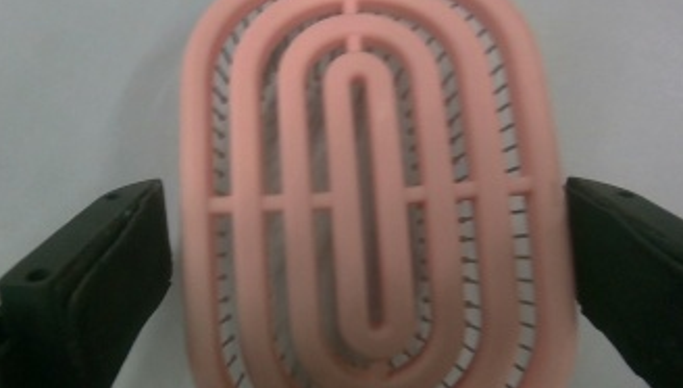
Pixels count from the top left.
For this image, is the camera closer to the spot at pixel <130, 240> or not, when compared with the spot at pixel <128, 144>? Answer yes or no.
yes
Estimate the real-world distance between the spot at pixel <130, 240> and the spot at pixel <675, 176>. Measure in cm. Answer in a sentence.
The Euclidean distance from the spot at pixel <130, 240> to the spot at pixel <675, 176> measures 15 centimetres.
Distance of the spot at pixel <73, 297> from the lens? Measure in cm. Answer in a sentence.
The z-distance from the camera to the spot at pixel <73, 297> is 6 centimetres.
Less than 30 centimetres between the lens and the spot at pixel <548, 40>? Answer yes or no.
yes
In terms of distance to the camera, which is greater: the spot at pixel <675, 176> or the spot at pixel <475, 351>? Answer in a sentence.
Given the spot at pixel <675, 176> and the spot at pixel <475, 351>, the farther one from the lens is the spot at pixel <675, 176>.
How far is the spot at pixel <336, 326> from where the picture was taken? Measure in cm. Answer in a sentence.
The spot at pixel <336, 326> is at a depth of 9 centimetres.
